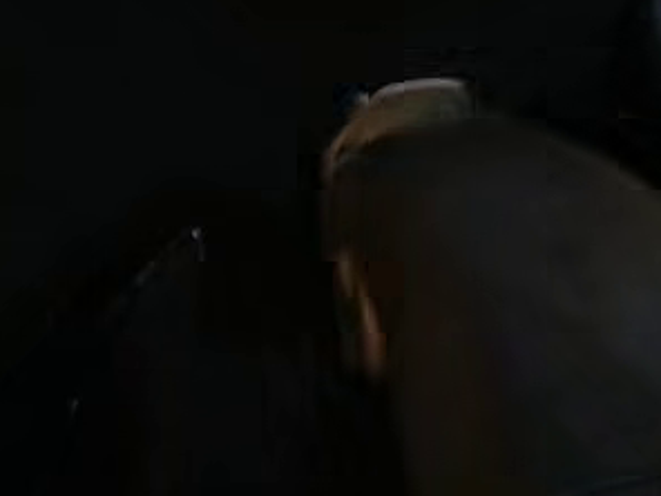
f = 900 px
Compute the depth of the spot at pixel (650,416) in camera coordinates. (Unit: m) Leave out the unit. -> 0.113
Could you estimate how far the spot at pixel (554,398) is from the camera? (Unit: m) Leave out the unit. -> 0.120
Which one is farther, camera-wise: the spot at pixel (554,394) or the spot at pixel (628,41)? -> spot at pixel (628,41)
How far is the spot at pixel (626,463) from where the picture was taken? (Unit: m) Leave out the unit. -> 0.109
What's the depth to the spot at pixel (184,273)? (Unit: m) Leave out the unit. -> 0.107
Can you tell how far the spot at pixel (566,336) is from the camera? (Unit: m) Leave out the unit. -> 0.129
